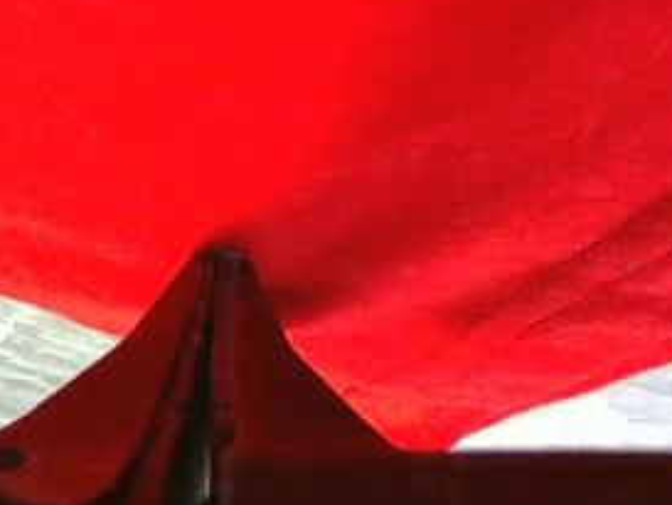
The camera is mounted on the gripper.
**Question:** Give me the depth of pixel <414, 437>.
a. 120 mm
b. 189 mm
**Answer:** b. 189 mm

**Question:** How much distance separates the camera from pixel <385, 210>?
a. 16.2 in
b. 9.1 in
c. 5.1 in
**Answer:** c. 5.1 in

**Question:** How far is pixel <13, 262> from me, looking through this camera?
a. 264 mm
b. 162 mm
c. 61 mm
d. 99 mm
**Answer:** b. 162 mm

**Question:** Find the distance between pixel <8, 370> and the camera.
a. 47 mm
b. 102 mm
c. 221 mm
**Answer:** c. 221 mm

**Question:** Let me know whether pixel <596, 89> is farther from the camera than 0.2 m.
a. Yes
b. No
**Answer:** b. No

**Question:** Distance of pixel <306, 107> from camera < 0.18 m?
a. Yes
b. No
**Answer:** a. Yes

